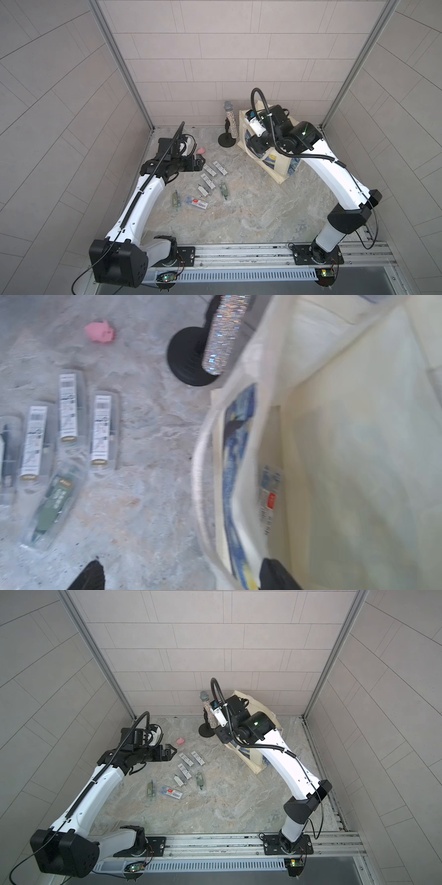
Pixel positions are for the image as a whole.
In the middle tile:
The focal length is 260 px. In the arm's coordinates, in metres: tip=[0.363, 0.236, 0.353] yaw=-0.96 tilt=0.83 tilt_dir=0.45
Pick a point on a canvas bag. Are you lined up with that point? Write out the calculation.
Canvas bag: at (385, 425)
Spot straight below the gripper: (146, 537)
Gap right in the image ~ 0.241 m
Gap up in the image ~ 0.111 m
Image right, in the arm's axes = (cos(yaw), sin(yaw)) = (cos(-0.96), sin(-0.96)) = (0.574, -0.819)
Image up, in the arm's axes = (-sin(yaw), cos(yaw)) = (0.819, 0.574)
Move = gap right * image right + gap up * image up = 0.241 * (0.574, -0.819) + 0.111 * (0.819, 0.574) = (0.229, -0.134) m
Target = tip + move = (0.363, 0.236) + (0.229, -0.134) = (0.592, 0.102) m
Distance to move = sqrt(0.229**2 + (-0.134)**2) = 0.265 m
Lined up (within 0.02 m)? 0.265 >= 0.02, so no
